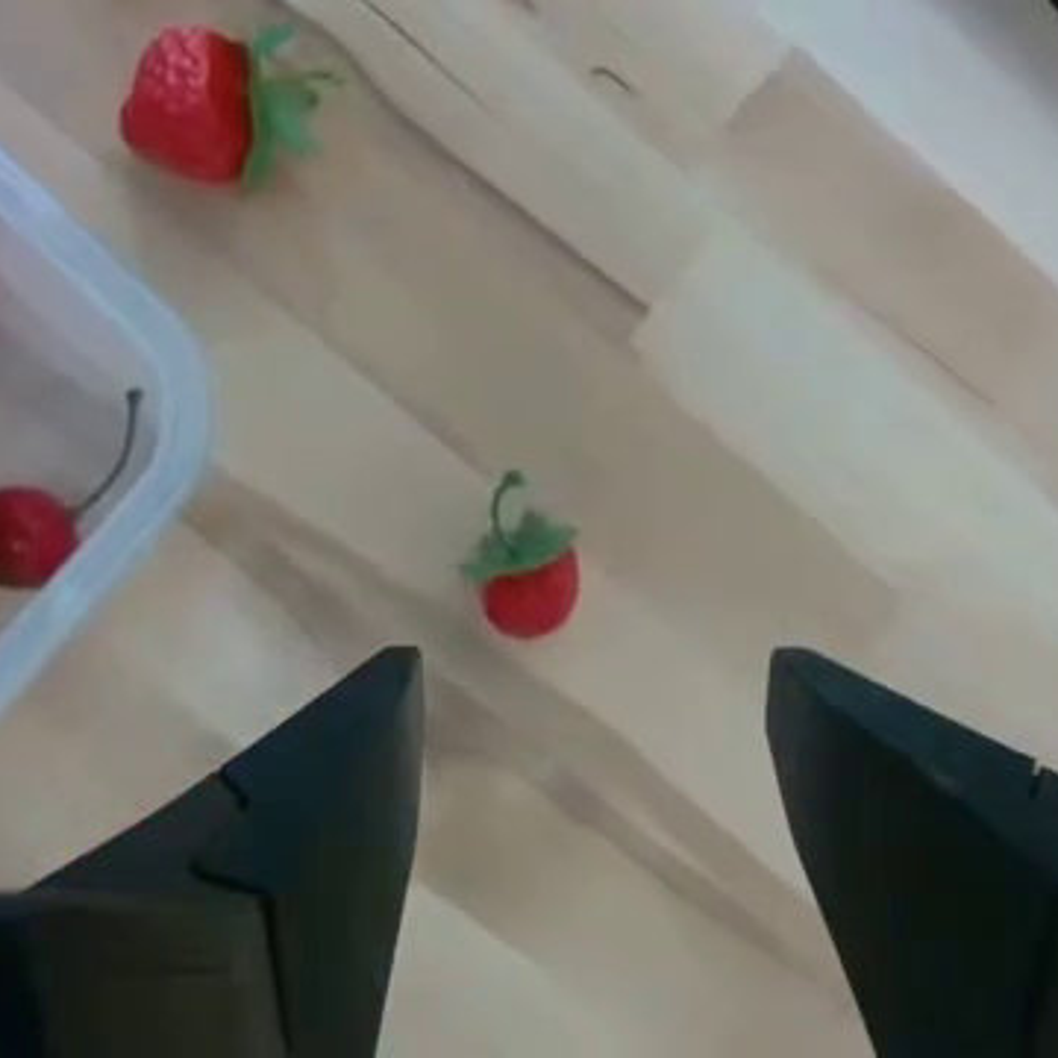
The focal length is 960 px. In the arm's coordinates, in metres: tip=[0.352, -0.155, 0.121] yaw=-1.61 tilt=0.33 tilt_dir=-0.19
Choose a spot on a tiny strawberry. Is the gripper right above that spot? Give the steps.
Tiny strawberry: pixel (533, 574)
Going straight down, the gripper lands at: (552, 591)
Gap right in the image ≈ -0.005 m
Gap up in the image ≈ 0.004 m
Image right, in the arm's axes = (cos(yaw), sin(yaw)) = (cos(-1.61), sin(-1.61)) = (-0.039, -0.999)
Image up, in the arm's axes = (-sin(yaw), cos(yaw)) = (0.999, -0.039)
Move = gap right · image right + gap up · image up = -0.005 · (-0.039, -0.999) + 0.004 · (0.999, -0.039) = (0.004, 0.005) m
Goal = tip + move = (0.352, -0.155) + (0.004, 0.005) = (0.356, -0.150) m
Distance to move = √(0.004² + 0.005²) = 0.006 m
Lined up (within 0.02 m)? 0.006 < 0.02, so yes
